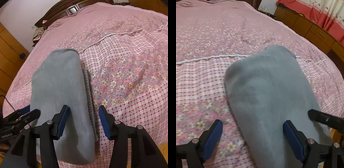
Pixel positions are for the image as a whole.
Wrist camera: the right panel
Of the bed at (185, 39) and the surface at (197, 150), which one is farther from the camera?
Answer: The bed at (185, 39).
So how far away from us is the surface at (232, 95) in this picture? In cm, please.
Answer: 11.4 cm.
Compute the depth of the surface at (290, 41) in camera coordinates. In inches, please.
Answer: 15.9 in.
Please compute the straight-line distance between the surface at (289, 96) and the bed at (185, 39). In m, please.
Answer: 0.274 m.
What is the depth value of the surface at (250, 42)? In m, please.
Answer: 0.255 m.
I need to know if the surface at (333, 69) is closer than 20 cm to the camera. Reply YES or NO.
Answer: NO.
